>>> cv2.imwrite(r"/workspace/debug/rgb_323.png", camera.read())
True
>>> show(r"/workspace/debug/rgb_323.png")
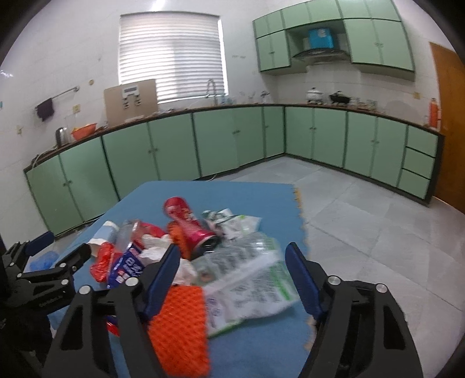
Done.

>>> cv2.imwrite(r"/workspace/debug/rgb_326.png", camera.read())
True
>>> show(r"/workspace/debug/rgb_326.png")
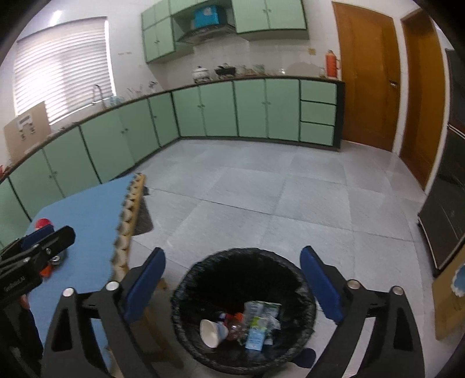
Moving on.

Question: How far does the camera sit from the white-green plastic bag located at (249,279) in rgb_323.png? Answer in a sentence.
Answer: It's about 204 millimetres away.

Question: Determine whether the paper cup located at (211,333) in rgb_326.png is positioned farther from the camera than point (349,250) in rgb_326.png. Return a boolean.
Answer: false

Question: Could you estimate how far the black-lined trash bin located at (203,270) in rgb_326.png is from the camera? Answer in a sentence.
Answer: That's 440 millimetres.

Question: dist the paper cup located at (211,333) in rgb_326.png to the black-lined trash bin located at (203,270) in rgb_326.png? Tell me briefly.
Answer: Approximately 175 millimetres.

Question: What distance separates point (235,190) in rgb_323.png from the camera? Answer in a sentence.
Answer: Point (235,190) in rgb_323.png sits about 504 millimetres away.

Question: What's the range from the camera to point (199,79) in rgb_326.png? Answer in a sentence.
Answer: That's 1991 millimetres.

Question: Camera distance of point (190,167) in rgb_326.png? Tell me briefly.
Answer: Close to 1628 millimetres.

